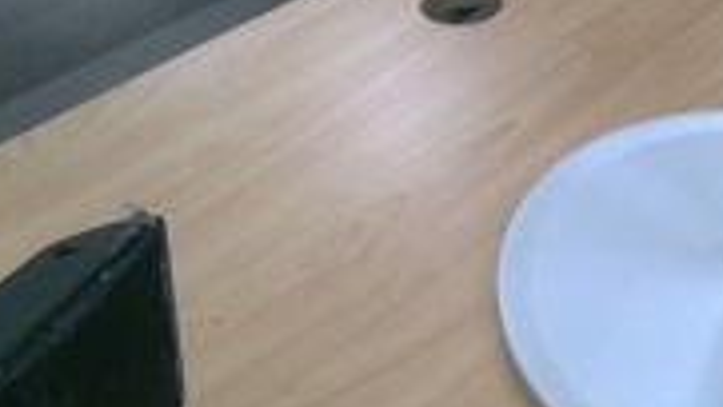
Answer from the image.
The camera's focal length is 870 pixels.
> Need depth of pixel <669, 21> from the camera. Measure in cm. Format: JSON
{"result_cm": 47}
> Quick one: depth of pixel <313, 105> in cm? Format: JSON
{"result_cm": 46}
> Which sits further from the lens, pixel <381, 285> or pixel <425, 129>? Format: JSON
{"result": "pixel <425, 129>"}
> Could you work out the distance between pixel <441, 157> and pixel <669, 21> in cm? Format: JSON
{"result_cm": 17}
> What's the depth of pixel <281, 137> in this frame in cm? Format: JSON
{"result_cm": 44}
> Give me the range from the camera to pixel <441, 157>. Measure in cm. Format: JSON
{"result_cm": 41}
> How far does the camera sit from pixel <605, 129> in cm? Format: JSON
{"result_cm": 41}
